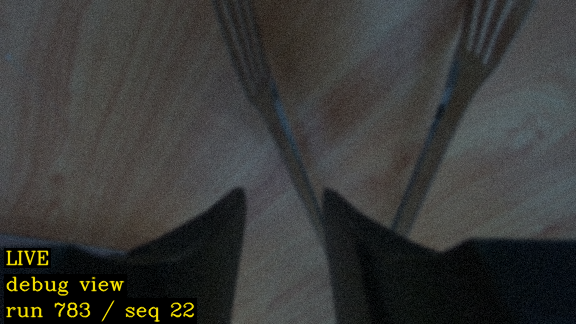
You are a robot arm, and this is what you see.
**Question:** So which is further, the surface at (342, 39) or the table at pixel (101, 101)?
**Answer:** Of the two, the surface at (342, 39) and the table at pixel (101, 101), the farther is the table at pixel (101, 101).

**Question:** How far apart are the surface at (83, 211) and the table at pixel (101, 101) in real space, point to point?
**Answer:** Measured in 3D, the distance from the surface at (83, 211) to the table at pixel (101, 101) is 104 mm.

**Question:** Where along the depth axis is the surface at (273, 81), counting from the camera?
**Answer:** The distance between the lens and the surface at (273, 81) is 147 mm.

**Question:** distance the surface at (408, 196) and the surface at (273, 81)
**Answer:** The segment joining the surface at (408, 196) and the surface at (273, 81) has a length of 108 mm.

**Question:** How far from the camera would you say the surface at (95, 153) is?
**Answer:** Relative to the camera, the surface at (95, 153) sits at a depth of 183 mm.

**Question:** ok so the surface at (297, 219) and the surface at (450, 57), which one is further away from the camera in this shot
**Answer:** In this photo, of the surface at (297, 219) and the surface at (450, 57), the more distant one is the surface at (297, 219).

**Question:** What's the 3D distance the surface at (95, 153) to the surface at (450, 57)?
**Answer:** In the real scene, the surface at (95, 153) and the surface at (450, 57) are separated by 208 mm, point to point.

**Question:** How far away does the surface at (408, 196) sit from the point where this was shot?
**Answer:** The z-distance from the camera to the surface at (408, 196) is 180 mm.

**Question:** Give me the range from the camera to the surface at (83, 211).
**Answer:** The z-distance from the camera to the surface at (83, 211) is 217 mm.

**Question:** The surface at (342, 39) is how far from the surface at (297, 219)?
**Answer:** A string stretched from the surface at (297, 219) to the surface at (342, 39) would measure 122 mm.

